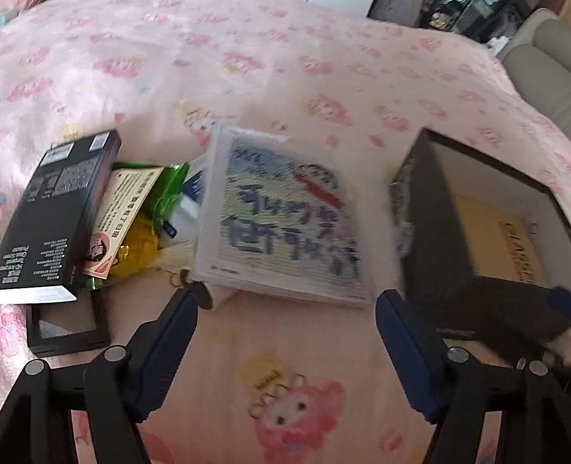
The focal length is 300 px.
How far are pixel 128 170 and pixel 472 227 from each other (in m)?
0.45

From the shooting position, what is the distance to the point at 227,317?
0.25 meters

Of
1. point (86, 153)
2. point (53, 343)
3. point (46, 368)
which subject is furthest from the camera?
point (86, 153)

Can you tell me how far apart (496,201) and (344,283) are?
1.169 feet

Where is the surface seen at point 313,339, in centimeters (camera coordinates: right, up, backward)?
(2.5, -9.5, -25.5)

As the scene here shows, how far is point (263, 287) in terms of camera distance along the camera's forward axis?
0.23m

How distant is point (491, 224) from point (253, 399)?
427 mm

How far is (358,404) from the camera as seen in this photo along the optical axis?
0.761ft

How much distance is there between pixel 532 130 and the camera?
2.046 feet

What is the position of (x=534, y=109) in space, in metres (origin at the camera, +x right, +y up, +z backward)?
(0.927, 0.436, -0.766)

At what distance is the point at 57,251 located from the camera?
17.5 centimetres

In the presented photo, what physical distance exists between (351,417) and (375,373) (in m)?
0.05

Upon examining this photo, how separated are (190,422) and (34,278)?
0.16 m

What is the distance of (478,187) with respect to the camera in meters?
0.41

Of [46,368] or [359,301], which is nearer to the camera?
[46,368]

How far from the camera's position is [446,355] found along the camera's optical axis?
0.07 metres

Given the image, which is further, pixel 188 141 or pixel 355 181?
pixel 355 181

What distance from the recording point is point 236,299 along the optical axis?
259mm

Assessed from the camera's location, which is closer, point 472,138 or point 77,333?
point 77,333

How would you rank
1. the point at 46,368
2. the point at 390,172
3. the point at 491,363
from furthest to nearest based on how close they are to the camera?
1. the point at 390,172
2. the point at 491,363
3. the point at 46,368

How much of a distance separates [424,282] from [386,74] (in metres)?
0.64

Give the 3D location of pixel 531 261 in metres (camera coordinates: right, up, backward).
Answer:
(0.401, -0.055, -0.374)

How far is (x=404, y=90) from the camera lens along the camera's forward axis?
66.0cm
